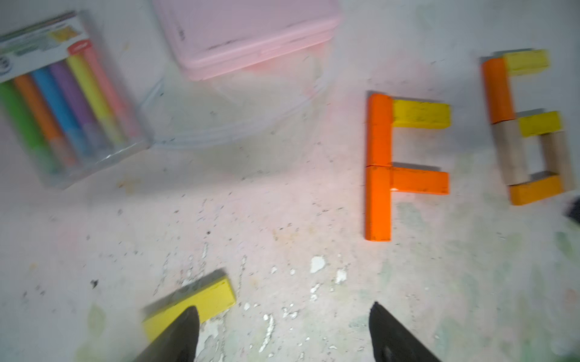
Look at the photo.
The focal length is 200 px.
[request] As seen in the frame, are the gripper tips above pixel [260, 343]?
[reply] yes
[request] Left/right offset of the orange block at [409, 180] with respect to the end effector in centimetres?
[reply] 16.5 cm right
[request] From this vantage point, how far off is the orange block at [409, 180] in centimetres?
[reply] 26.5 cm
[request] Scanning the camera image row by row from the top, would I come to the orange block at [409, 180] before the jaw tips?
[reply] yes
